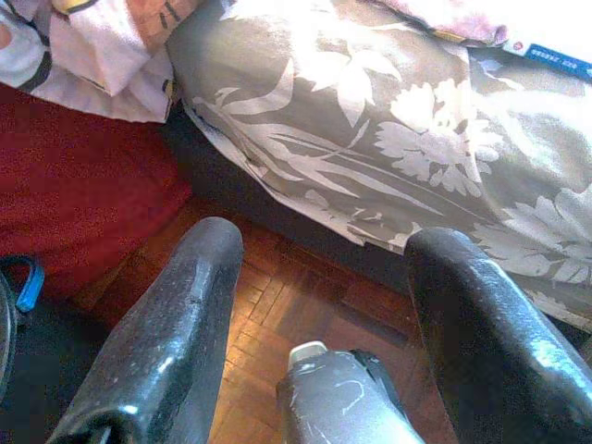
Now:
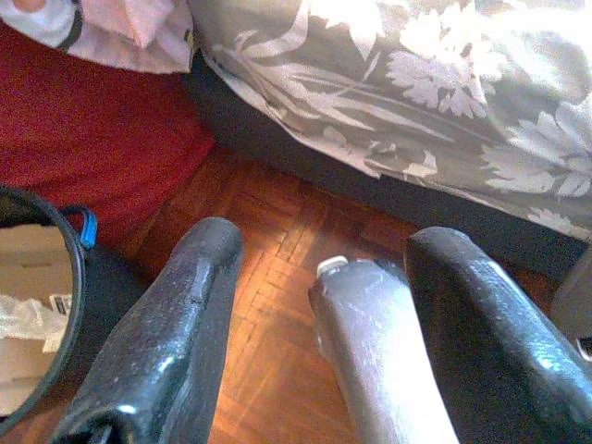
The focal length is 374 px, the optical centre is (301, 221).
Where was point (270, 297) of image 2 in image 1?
[239, 365]
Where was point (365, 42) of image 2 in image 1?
[354, 109]
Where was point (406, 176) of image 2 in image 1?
[392, 246]
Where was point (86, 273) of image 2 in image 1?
[17, 341]
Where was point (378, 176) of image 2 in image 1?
[362, 243]
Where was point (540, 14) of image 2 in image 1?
[538, 96]
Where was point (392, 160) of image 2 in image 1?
[377, 229]
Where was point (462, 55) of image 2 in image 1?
[457, 131]
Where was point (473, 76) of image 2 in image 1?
[467, 153]
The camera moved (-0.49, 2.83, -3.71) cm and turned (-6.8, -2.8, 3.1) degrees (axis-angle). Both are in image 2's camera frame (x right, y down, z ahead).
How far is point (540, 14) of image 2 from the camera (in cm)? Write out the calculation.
In image 1: (538, 96)
Lens distortion: small
Without the rotation = (538, 96) rotated by (6.8, 2.8, -3.1) degrees = (569, 24)
Parallax in x = 569 − 540 = 29 px
Pixels from centre = 569 − 301 = 268 px
Depth = (focal length × move right − pixels from centre × move ahead) ÷ parallax = (374 × (-0.49) − 268 × (-3.71)) ÷ 29 = (-183.26 − (-994.28)) ÷ 29 = 811.02 ÷ 29 = 28.0 cm
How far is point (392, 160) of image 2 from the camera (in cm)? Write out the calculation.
In image 1: (377, 229)
Lens distortion: small
Without the rotation = (377, 229) rotated by (6.8, 2.8, -3.1) degrees = (396, 180)
Parallax in y = 180 − 160 = 20 px
Pixels from centre = 180 − 221 = -41 px
Depth = (focal length × move down − pixels from centre × move ahead) ÷ parallax = (374 × 2.83 − (-41) × (-3.71)) ÷ 20 = (1058.42 − 152.11) ÷ 20 = 906.31 ÷ 20 = 45.3 cm
